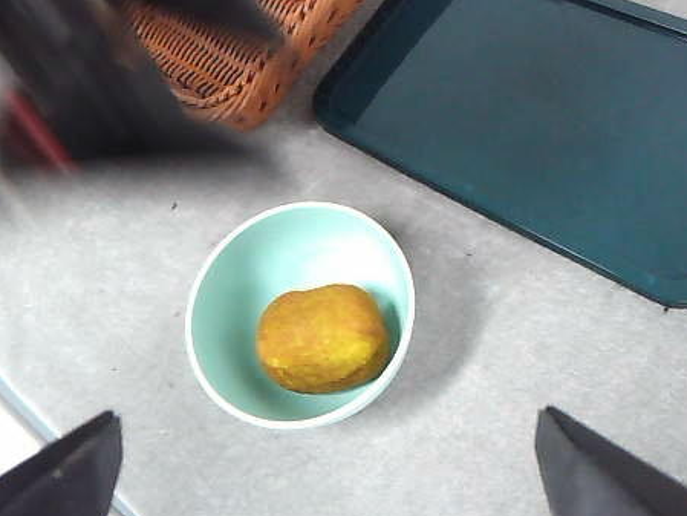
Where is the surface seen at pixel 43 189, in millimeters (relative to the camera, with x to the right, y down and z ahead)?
(-215, -49, 492)

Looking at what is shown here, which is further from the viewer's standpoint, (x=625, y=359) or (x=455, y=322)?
(x=455, y=322)

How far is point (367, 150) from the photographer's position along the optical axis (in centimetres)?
43.7

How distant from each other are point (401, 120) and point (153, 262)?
0.18 m

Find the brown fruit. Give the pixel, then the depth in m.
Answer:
(323, 340), 0.346 m

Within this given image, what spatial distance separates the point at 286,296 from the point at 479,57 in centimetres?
20.2

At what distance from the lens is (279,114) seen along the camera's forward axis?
469mm

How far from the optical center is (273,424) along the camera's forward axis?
1.090 feet

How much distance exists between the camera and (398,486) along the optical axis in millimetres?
353

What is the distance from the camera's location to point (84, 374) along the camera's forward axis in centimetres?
42.4

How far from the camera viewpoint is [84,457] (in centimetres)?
10.4

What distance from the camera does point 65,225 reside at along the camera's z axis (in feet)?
1.56

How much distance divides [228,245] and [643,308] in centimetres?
22.0

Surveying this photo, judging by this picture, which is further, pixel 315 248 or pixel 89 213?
pixel 89 213

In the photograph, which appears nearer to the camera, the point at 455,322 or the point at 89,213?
the point at 455,322

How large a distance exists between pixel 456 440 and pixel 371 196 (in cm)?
15.5

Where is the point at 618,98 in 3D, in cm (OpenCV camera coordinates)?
(16.0, -9.3, 40.7)

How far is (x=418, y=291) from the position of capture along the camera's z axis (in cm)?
39.4
